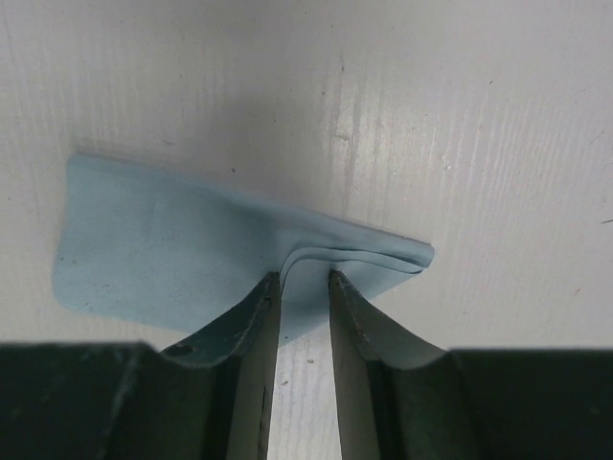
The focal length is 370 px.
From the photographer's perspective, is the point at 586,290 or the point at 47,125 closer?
the point at 47,125

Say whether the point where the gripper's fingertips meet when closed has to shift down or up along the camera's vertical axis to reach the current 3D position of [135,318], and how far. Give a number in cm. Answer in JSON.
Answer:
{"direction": "down", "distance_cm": 2.0}

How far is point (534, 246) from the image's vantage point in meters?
0.159

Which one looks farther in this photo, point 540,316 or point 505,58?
point 540,316

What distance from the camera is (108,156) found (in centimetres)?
13.8

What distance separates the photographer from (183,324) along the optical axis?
0.525ft

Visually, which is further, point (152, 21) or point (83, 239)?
point (83, 239)

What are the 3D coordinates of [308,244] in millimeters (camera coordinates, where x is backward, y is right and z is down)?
(-146, 0, 5)

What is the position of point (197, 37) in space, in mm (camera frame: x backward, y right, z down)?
(-126, -37, -65)

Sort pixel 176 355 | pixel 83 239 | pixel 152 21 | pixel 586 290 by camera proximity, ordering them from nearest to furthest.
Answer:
1. pixel 176 355
2. pixel 152 21
3. pixel 83 239
4. pixel 586 290

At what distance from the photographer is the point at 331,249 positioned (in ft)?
0.483

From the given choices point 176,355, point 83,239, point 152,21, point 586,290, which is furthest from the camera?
point 586,290

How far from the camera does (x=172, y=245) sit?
0.145 meters

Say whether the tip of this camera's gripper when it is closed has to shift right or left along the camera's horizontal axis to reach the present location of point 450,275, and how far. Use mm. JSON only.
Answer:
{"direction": "right", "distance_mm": 63}

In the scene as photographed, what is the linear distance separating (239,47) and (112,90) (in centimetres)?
4.8

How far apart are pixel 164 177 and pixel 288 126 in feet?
0.163

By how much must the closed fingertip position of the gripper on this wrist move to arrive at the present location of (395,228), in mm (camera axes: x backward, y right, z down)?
(-1, 36, -19)

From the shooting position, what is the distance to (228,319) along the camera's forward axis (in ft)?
0.308

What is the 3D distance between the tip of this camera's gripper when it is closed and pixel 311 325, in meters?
0.027

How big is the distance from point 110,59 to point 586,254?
0.205 m

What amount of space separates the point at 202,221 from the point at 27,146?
0.068 metres

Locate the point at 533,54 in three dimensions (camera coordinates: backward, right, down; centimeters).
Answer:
(-13.3, 8.1, -6.3)

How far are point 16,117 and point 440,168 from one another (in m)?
0.155

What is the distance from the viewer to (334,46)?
0.415ft

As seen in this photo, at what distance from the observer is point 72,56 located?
0.416 ft

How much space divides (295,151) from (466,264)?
0.087 meters

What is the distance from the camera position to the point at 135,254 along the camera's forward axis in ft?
0.487
